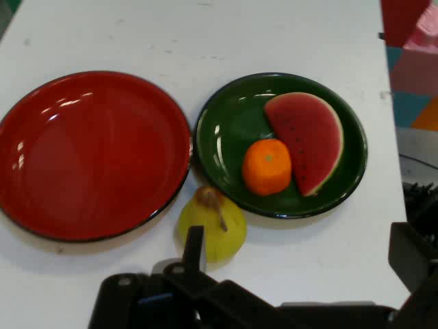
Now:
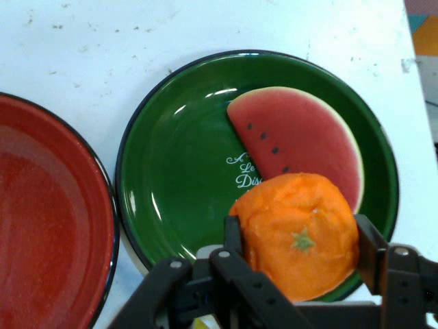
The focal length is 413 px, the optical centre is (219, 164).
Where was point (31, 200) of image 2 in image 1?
[143, 140]
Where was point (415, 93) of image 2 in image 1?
[387, 111]
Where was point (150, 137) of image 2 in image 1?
[216, 114]
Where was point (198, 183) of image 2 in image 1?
[241, 145]
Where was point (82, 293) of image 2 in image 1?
[168, 188]
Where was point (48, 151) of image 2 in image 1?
[157, 113]
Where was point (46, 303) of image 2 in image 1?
[145, 194]
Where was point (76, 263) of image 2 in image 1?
[165, 175]
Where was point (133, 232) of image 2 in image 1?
[201, 159]
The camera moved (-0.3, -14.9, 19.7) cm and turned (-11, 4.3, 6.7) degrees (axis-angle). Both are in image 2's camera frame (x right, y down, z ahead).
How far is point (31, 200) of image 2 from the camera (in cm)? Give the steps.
Same point in image 1: (143, 140)
Lens distortion: small
With the camera's turn undone = (143, 140) rotated by (11, -4.3, -6.7) degrees = (101, 69)
Disparity in y = 69 - 200 = -131 px
Pixels from centre = 69 - 164 = -95 px
Depth = (focal length * move down - pixels from centre * move ahead) / disparity = (413 * (-14.9) - (-95) * 19.7) / (-131) = (-6153.7 - (-1871.5)) / (-131) = -4282.2 / (-131) = 32.7 cm
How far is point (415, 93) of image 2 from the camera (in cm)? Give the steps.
Same point in image 1: (387, 111)
Lens distortion: small
With the camera's turn undone = (387, 111) rotated by (11, -4.3, -6.7) degrees = (347, 12)
Disparity in y = 12 - 93 = -81 px
Pixels from centre = 12 - 164 = -152 px
Depth = (focal length * move down - pixels from centre * move ahead) / disparity = (413 * (-14.9) - (-152) * 19.7) / (-81) = (-6153.7 - (-2994.4)) / (-81) = -3159.3 / (-81) = 39.0 cm
